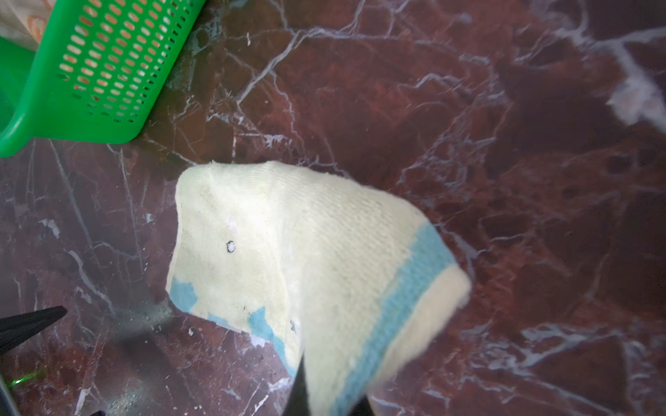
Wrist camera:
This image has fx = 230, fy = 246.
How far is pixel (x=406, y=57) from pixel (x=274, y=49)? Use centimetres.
11.6 cm.
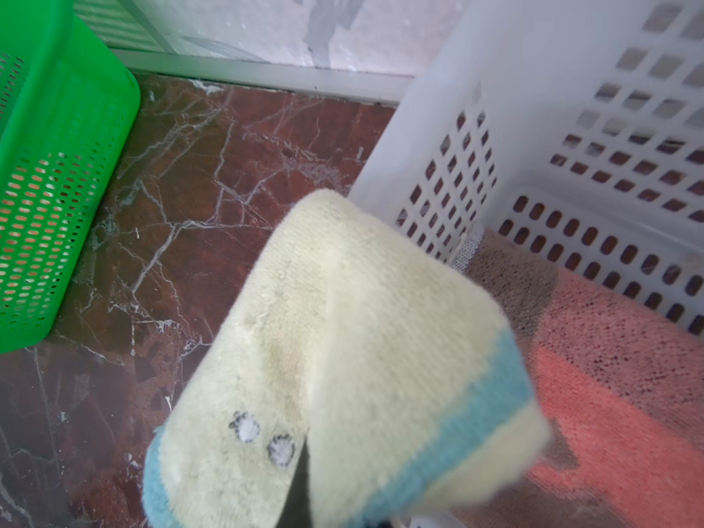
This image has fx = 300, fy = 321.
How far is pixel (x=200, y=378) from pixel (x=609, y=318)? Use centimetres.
19.7 cm.
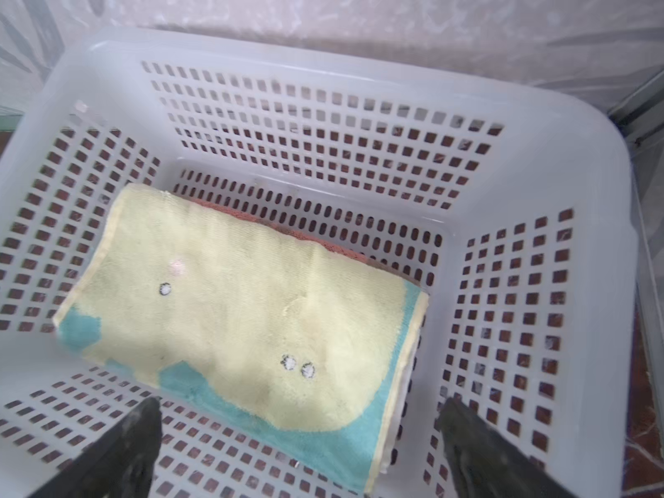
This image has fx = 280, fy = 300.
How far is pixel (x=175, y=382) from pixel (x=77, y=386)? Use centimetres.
7.1 cm.
